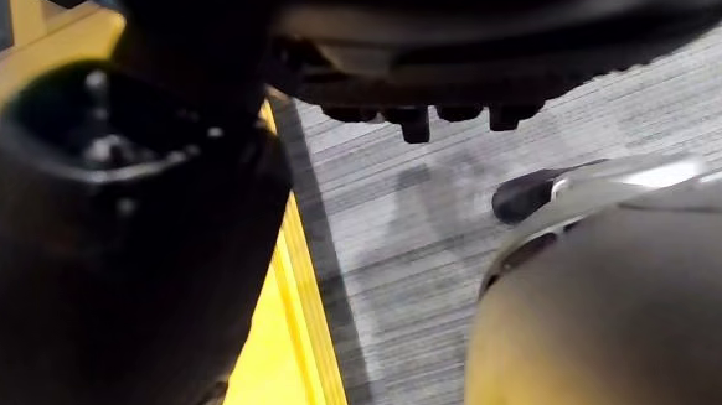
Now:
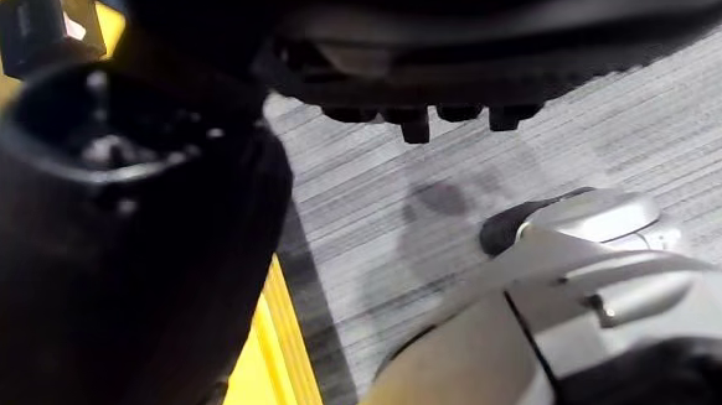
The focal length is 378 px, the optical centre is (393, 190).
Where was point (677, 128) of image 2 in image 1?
[704, 106]
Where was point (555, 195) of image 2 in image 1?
[572, 164]
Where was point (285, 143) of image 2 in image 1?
hidden
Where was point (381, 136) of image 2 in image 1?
hidden
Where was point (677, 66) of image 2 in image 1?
[712, 43]
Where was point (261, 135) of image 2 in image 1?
on the gripper
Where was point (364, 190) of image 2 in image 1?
[379, 146]
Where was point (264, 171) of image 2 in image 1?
on the gripper
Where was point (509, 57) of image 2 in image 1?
on the gripper
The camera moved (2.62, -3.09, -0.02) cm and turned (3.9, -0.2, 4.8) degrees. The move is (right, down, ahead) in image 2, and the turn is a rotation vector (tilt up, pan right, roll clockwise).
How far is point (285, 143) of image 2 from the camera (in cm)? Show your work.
In image 1: hidden, so can't triangulate
Depth: about 72.7 cm
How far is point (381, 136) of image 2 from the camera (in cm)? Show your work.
In image 1: hidden, so can't triangulate
Depth: about 68.8 cm
